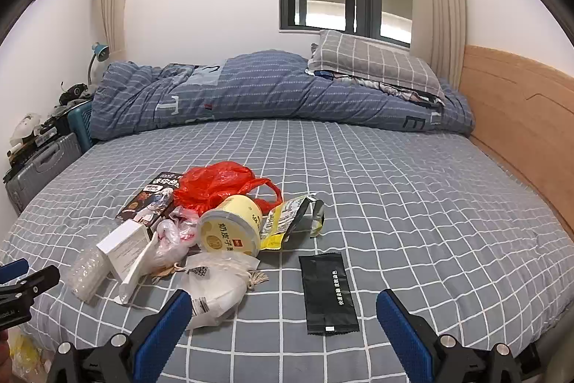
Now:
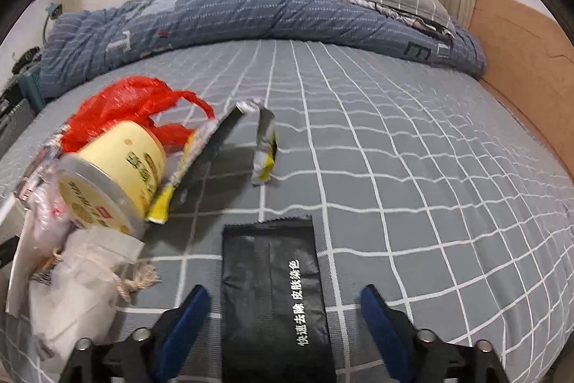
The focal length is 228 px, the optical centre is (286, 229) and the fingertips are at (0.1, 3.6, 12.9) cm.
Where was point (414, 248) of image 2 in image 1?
[394, 268]
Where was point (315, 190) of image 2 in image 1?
[342, 240]
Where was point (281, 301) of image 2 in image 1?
[329, 287]
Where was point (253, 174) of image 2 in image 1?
[311, 231]
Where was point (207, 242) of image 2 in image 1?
[291, 263]
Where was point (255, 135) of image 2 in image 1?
[311, 211]
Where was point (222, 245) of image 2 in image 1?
[300, 264]
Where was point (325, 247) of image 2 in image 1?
[348, 266]
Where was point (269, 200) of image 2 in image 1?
[319, 245]
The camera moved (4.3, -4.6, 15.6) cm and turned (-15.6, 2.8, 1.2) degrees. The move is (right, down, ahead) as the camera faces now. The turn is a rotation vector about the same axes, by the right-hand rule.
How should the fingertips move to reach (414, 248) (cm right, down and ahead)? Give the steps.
Match in image 1: (394, 268)
Lens distortion: too large to triangulate
Depth by eye ≈ 15.1 cm
Right of the camera ≈ 9.6 cm
Down from the camera ≈ 1.4 cm
Offset = (right, down, depth) - fingertips = (9.6, 1.4, 15.1) - (0.1, 3.6, 12.9) = (9.5, -2.2, 2.2) cm
Between the fingers? no
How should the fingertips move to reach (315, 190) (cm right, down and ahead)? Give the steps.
Match in image 1: (342, 240)
Lens distortion: too large to triangulate
Depth by eye ≈ 17.4 cm
Right of the camera ≈ 2.3 cm
Down from the camera ≈ -3.1 cm
Offset = (right, down, depth) - fingertips = (2.3, -3.1, 17.4) - (0.1, 3.6, 12.9) = (2.2, -6.7, 4.5) cm
Between the fingers? no
